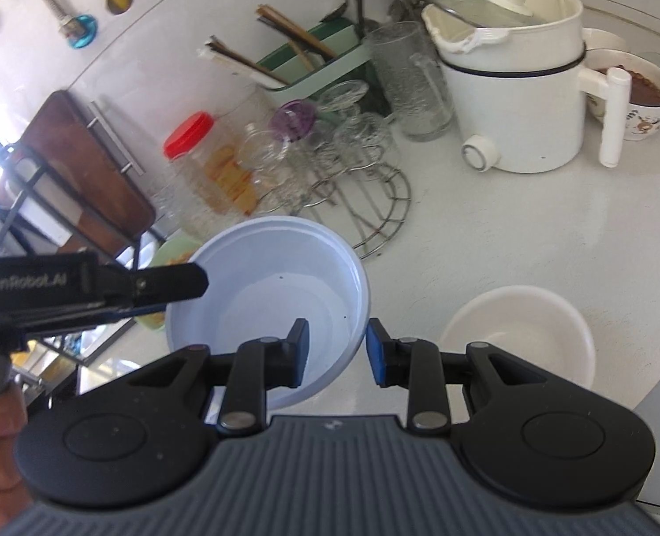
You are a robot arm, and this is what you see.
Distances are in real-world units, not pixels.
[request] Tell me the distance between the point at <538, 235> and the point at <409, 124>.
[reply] Around 8.9 inches
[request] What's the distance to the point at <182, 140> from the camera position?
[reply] Around 15.7 inches
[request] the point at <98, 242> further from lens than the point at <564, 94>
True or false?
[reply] True
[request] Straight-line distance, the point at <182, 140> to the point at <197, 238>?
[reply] Around 5.5 inches
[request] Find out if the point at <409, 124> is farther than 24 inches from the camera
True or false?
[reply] False
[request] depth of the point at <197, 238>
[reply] Around 16.2 inches
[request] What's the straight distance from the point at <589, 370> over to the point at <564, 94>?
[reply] Around 9.4 inches
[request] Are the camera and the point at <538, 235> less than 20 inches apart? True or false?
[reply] True
